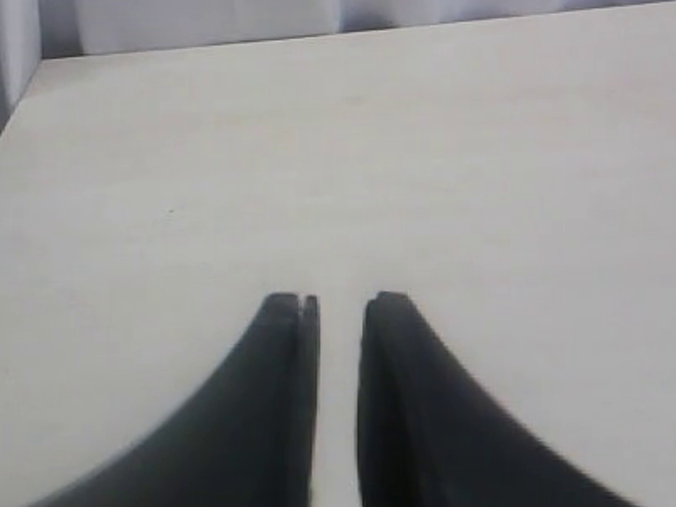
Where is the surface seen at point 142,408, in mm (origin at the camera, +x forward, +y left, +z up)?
(364, 83, -65)

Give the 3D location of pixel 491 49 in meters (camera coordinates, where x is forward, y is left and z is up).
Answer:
(0.618, -0.117, 0.155)

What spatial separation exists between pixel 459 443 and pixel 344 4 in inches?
24.04

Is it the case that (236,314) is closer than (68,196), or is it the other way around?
(236,314)

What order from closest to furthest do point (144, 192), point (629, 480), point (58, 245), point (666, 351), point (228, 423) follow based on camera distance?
point (228, 423) → point (629, 480) → point (666, 351) → point (58, 245) → point (144, 192)

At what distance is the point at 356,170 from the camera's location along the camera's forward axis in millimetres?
499

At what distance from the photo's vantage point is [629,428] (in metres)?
0.34

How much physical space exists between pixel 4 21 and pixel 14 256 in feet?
0.72

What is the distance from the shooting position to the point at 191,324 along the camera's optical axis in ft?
1.32

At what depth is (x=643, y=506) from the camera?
1.024 feet

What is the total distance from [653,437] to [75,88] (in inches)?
18.20

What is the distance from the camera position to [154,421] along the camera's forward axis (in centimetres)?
35.8

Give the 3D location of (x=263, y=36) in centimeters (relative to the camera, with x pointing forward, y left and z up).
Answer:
(65.0, 5.9, 17.3)

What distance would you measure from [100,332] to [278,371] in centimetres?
33.0

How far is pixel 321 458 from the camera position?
0.34 meters

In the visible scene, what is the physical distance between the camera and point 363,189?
1.582 ft

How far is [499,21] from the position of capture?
0.66 meters

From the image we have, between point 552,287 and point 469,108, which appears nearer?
point 552,287

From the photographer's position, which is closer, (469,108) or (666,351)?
(666,351)

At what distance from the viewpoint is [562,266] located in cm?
41.8

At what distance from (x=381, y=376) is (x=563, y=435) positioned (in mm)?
263

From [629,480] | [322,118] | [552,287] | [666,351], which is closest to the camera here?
[629,480]
